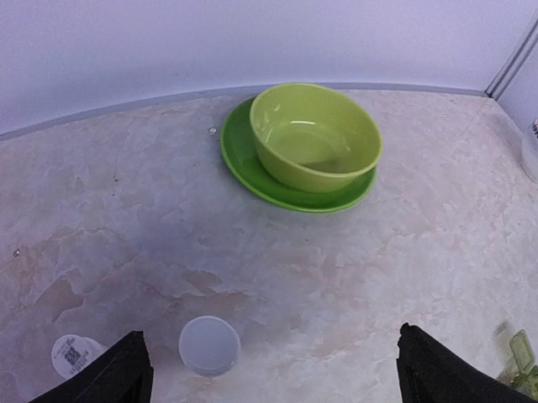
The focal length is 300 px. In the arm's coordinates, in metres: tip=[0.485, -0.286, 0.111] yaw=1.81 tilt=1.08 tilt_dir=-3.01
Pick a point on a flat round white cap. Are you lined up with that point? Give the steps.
Flat round white cap: at (208, 344)
Where the gripper would land if it went straight down: (244, 365)
Error right in the image ≈ -0.023 m
Error up in the image ≈ 0.007 m
Image right, in the arm's axes = (cos(yaw), sin(yaw)) = (cos(1.81), sin(1.81)) = (-0.237, 0.972)
Image up, in the arm's axes = (-sin(yaw), cos(yaw)) = (-0.972, -0.237)
Move = error right × image right + error up × image up = -0.023 × (-0.237, 0.972) + 0.007 × (-0.972, -0.237) = (-0.001, -0.024) m
New position = tip + move = (0.485, -0.286) + (-0.001, -0.024) = (0.484, -0.310) m
Distance to move = √((-0.001)² + (-0.024)²) = 0.024 m
Lined up (within 0.02 m)? 0.024 ≥ 0.02, so no
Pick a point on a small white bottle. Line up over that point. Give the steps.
Small white bottle: at (71, 354)
Where the gripper would land if it went straight down: (244, 365)
Error right in the image ≈ -0.096 m
Error up in the image ≈ -0.010 m (as if seen from straight overhead; perspective puts the point's pixel above the landing spot)
Image right, in the arm's axes = (cos(yaw), sin(yaw)) = (cos(1.81), sin(1.81)) = (-0.237, 0.972)
Image up, in the arm's axes = (-sin(yaw), cos(yaw)) = (-0.972, -0.237)
Move = error right × image right + error up × image up = -0.096 × (-0.237, 0.972) + (-0.010) × (-0.972, -0.237) = (0.032, -0.091) m
New position = tip + move = (0.485, -0.286) + (0.032, -0.091) = (0.517, -0.377) m
Distance to move = √(0.032² + (-0.091)²) = 0.096 m
Lined up already (within 0.02 m)? 0.096 ≥ 0.02, so no
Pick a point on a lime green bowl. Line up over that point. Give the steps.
Lime green bowl: at (315, 134)
Where the gripper would land if it went straight down: (244, 365)
Error right in the image ≈ 0.060 m
Error up in the image ≈ 0.200 m
Image right, in the arm's axes = (cos(yaw), sin(yaw)) = (cos(1.81), sin(1.81)) = (-0.237, 0.972)
Image up, in the arm's axes = (-sin(yaw), cos(yaw)) = (-0.972, -0.237)
Move = error right × image right + error up × image up = 0.060 × (-0.237, 0.972) + 0.200 × (-0.972, -0.237) = (-0.209, 0.011) m
New position = tip + move = (0.485, -0.286) + (-0.209, 0.011) = (0.276, -0.275) m
Distance to move = √((-0.209)² + 0.011²) = 0.209 m
Lined up already (within 0.02 m)? 0.209 ≥ 0.02, so no
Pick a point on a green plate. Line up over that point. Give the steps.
Green plate: at (244, 164)
Where the gripper would land if it went straight down: (244, 365)
Error right in the image ≈ -0.006 m
Error up in the image ≈ 0.158 m
Image right, in the arm's axes = (cos(yaw), sin(yaw)) = (cos(1.81), sin(1.81)) = (-0.237, 0.972)
Image up, in the arm's axes = (-sin(yaw), cos(yaw)) = (-0.972, -0.237)
Move = error right × image right + error up × image up = -0.006 × (-0.237, 0.972) + 0.158 × (-0.972, -0.237) = (-0.152, -0.043) m
New position = tip + move = (0.485, -0.286) + (-0.152, -0.043) = (0.333, -0.329) m
Distance to move = √((-0.152)² + (-0.043)²) = 0.158 m
Lined up already (within 0.02 m)? 0.158 ≥ 0.02, so no
